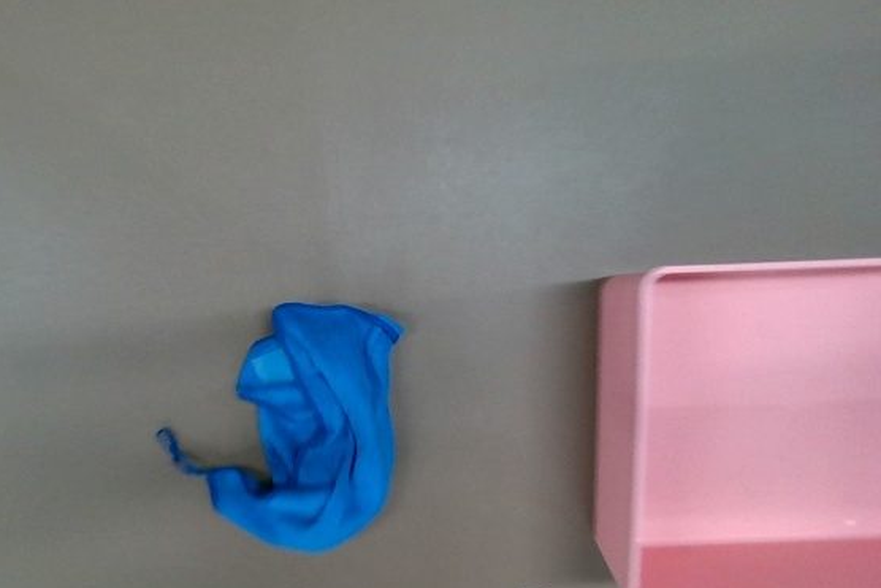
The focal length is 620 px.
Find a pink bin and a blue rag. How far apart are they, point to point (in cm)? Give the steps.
Pink bin: pixel (739, 446), depth ≈ 47.4 cm
Blue rag: pixel (316, 378), depth ≈ 44.5 cm
Difference in the image plane ≈ 33.1 cm
Depth difference = 47.4 − 44.5 = 2.9 cm
Total distance = √(difference in the image plane² + depth difference²) = √(33.1² + 2.9²) = 33.2 cm
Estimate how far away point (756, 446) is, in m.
0.47
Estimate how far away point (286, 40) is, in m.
0.42
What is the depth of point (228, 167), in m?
0.44
